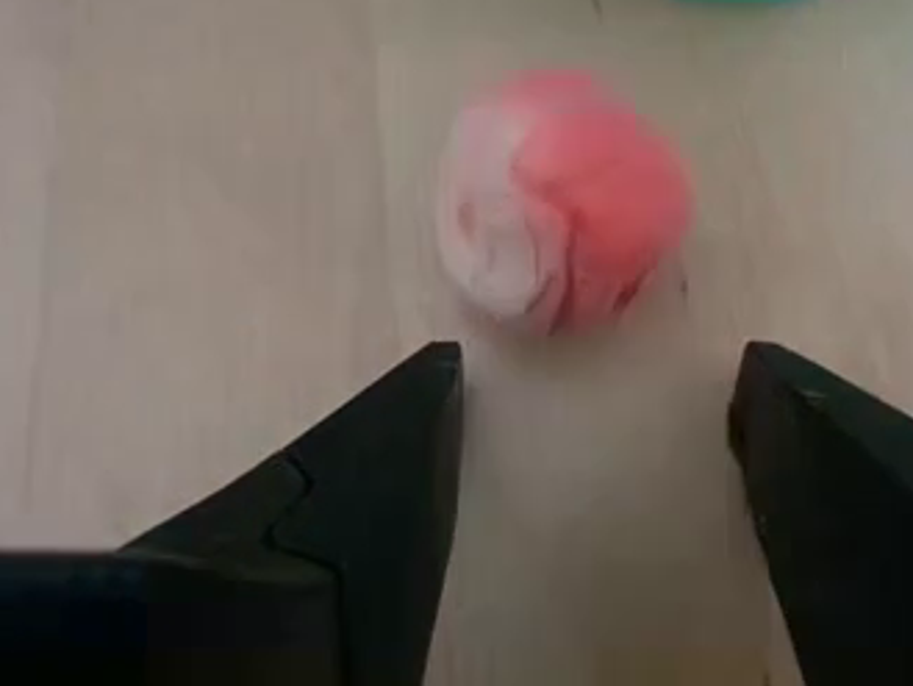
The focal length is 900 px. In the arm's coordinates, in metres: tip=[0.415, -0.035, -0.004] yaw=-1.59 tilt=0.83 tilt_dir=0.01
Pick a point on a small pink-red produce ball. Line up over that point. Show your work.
Small pink-red produce ball: pixel (561, 201)
Going straight down, the gripper lands at: (593, 384)
Error right in the picture ≈ -0.003 m
Error up in the picture ≈ 0.014 m
Picture right, in the arm's axes = (cos(yaw), sin(yaw)) = (cos(-1.59), sin(-1.59)) = (-0.019, -1.000)
Picture up, in the arm's axes = (-sin(yaw), cos(yaw)) = (1.000, -0.019)
Move = error right × picture right + error up × picture up = -0.003 × (-0.019, -1.000) + 0.014 × (1.000, -0.019) = (0.014, 0.003) m
New position = tip + move = (0.415, -0.035) + (0.014, 0.003) = (0.429, -0.032) m
Distance to move = √(0.014² + 0.003²) = 0.014 m
Lined up before the move (within 0.02 m)? 0.014 < 0.02, so yes
